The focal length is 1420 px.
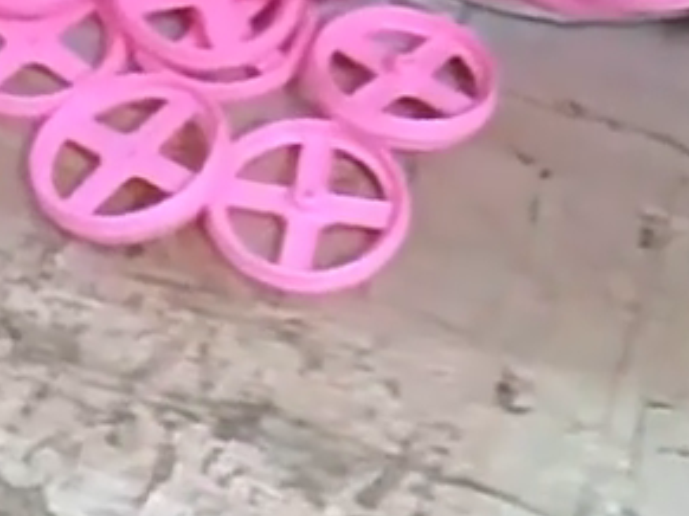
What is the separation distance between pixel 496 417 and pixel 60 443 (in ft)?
0.425

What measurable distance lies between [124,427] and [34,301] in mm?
53

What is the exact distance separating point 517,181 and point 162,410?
14.7 centimetres

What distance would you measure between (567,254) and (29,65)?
198 millimetres

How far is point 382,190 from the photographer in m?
0.471

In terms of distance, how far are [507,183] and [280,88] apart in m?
0.087

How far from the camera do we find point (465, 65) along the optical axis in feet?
1.655

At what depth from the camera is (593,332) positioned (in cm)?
45.0

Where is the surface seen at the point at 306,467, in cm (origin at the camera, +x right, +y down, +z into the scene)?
(-1.1, 6.1, 41.5)

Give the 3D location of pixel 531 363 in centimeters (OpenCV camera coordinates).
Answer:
(5.8, 3.3, 44.1)

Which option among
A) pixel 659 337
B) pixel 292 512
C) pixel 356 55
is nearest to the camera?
pixel 292 512

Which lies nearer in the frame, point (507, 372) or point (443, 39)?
point (507, 372)

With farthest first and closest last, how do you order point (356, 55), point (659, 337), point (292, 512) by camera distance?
point (356, 55)
point (659, 337)
point (292, 512)

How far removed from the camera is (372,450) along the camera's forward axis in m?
0.418

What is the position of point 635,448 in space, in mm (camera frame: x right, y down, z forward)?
(87, 57, 425)

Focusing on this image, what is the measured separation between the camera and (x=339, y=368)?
0.434m

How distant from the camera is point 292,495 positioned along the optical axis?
1.341 feet

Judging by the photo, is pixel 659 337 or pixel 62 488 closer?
pixel 62 488

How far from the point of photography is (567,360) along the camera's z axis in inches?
17.43

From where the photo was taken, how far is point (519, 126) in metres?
0.498

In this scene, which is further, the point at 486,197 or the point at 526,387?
the point at 486,197

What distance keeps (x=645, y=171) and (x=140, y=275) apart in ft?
0.579

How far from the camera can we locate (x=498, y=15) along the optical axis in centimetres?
52.3
